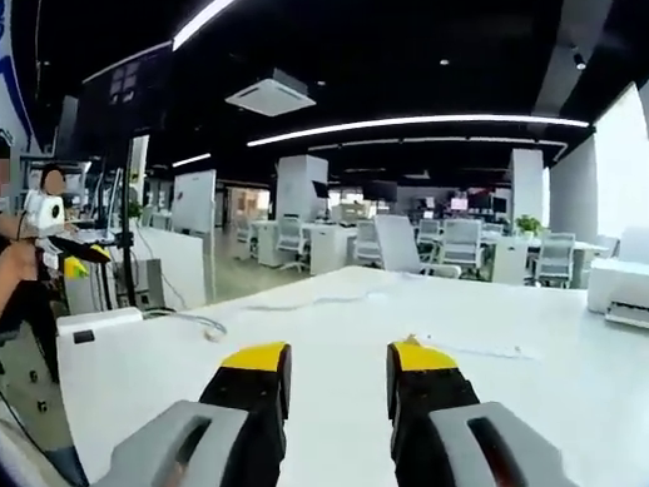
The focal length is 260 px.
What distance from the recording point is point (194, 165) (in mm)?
4680

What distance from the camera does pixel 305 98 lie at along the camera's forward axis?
117.45 inches

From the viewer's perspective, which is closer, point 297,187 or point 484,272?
point 484,272

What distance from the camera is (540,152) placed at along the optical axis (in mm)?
3738

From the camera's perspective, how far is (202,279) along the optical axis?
2.016m

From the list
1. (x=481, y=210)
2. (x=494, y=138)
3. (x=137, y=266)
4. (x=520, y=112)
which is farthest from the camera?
(x=481, y=210)

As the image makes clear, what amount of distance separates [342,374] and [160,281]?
5.926 ft

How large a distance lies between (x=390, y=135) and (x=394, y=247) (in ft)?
12.577

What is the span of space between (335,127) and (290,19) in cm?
236.2

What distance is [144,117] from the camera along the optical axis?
687mm

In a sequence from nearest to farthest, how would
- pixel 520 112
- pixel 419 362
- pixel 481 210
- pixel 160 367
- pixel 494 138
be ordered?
pixel 419 362 < pixel 160 367 < pixel 520 112 < pixel 494 138 < pixel 481 210

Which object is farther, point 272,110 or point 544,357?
point 272,110

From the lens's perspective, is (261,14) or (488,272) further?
(488,272)

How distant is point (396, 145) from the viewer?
4.947m

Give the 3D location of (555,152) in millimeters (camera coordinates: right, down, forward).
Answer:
(4812, -1823, 3673)

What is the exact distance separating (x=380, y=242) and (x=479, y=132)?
158.87 inches

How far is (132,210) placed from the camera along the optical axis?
2425mm

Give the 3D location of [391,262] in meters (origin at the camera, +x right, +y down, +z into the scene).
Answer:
(0.364, 0.105, 1.410)

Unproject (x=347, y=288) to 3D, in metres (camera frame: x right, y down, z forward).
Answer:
(0.075, 0.149, 0.862)

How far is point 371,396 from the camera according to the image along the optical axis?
0.326 metres

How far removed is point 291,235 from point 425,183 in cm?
282.7

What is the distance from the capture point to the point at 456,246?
8.864ft

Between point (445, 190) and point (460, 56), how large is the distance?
9.935 ft
